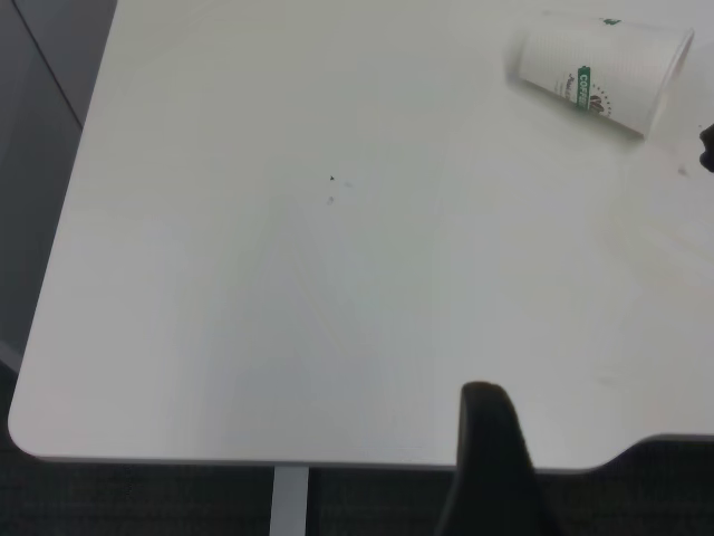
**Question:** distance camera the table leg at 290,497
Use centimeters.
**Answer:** 117.7

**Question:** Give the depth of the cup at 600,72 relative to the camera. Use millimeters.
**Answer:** 554

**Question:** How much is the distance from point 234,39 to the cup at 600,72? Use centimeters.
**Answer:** 32.5

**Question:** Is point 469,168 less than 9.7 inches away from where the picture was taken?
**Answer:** Nope

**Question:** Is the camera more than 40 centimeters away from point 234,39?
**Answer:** Yep

